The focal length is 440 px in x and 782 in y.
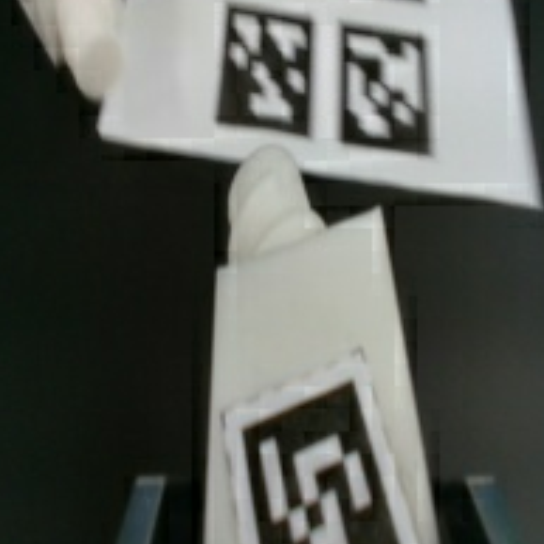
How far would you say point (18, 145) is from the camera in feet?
0.668

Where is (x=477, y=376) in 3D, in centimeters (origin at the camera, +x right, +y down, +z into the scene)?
(8.7, 2.5, 18.6)

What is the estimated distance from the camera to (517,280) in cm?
20.0

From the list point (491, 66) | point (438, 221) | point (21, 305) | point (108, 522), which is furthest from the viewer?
point (491, 66)

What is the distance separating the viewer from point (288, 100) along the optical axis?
22.0 cm

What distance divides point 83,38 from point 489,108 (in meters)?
0.194

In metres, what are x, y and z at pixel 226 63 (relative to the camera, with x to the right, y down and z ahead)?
(-0.023, -0.059, 0.225)

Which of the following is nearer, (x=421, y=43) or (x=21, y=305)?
(x=21, y=305)

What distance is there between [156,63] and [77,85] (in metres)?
0.037

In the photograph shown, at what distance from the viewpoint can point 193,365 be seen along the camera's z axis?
18.1 cm

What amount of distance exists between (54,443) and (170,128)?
0.300 ft

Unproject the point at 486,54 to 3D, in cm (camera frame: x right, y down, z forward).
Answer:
(11.6, -6.6, 23.8)

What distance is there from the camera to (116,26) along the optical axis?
196 mm

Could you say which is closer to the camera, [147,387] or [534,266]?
[147,387]

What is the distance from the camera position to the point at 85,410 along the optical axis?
173mm

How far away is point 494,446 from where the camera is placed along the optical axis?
0.585ft

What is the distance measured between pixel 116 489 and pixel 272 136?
0.361ft

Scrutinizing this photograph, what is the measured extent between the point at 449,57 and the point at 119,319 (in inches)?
7.14

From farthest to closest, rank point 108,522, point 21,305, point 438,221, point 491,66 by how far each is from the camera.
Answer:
1. point 491,66
2. point 438,221
3. point 21,305
4. point 108,522

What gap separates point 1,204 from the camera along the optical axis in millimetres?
195

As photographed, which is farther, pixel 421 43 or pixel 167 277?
pixel 421 43

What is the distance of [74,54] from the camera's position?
0.190 m

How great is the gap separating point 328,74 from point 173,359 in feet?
0.369
